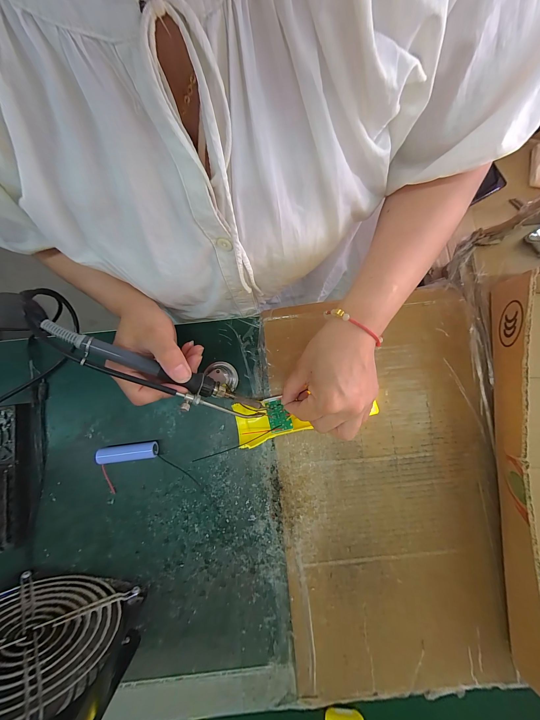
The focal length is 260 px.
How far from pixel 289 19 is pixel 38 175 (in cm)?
16.9

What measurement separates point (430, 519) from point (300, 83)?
395mm

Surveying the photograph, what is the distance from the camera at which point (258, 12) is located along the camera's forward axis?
12.2 cm

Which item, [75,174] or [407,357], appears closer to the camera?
[75,174]

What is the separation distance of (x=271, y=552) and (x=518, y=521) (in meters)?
0.24

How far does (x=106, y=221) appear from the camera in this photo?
0.648 feet

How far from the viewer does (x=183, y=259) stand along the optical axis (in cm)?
22.6

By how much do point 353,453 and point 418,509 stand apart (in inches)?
3.67

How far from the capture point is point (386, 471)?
0.30 m

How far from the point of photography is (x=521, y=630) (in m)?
0.24

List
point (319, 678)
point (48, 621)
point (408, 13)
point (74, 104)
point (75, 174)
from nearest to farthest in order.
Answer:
point (408, 13)
point (74, 104)
point (75, 174)
point (48, 621)
point (319, 678)

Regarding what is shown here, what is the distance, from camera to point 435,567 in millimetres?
281

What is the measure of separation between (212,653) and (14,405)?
1.129ft

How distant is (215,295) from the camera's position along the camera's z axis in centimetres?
27.5

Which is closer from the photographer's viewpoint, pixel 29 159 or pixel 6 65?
pixel 6 65

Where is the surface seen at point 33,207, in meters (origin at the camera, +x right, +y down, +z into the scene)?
(-0.162, -0.105, 0.178)

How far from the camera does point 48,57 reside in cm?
12.9

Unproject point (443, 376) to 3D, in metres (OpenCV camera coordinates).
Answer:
(0.210, 0.020, 0.314)

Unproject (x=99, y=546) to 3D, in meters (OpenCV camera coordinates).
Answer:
(-0.187, 0.205, 0.286)

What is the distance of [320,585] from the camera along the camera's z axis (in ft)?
0.92

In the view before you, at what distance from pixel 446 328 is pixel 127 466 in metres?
0.42

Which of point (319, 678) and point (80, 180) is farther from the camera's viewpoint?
point (319, 678)

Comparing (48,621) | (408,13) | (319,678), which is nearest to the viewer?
(408,13)
